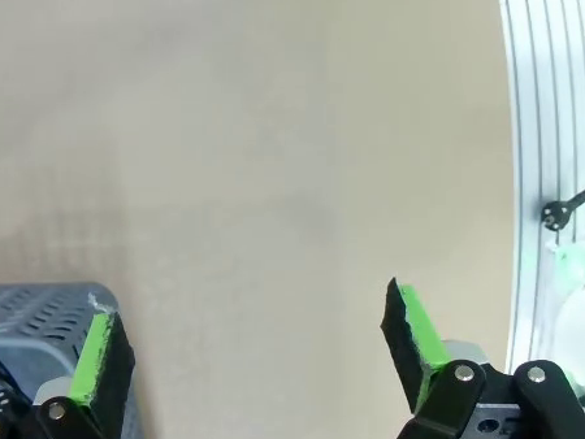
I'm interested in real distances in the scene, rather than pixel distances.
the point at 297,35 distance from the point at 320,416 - 0.294 metres
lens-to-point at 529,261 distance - 0.527 metres
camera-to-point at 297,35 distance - 0.308 metres
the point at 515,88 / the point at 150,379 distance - 0.478 metres
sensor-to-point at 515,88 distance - 0.486 metres
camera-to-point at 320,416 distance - 0.364 metres
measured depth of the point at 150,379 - 0.338 metres
